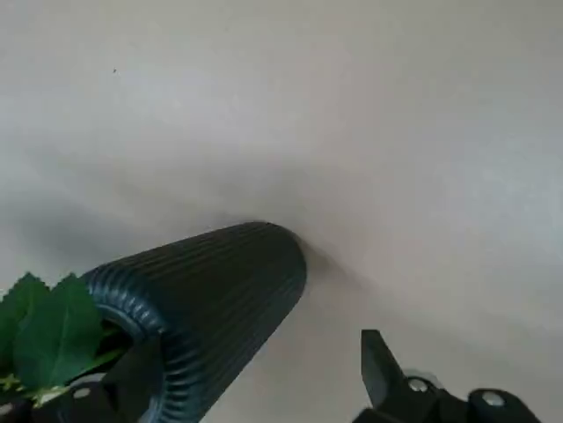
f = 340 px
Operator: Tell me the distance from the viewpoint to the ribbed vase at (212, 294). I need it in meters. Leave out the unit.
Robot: 0.178
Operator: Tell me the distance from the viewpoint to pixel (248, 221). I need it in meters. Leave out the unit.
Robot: 0.338
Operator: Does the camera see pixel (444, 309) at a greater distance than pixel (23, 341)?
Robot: Yes
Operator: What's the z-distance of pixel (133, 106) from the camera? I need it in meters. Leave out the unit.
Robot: 0.363
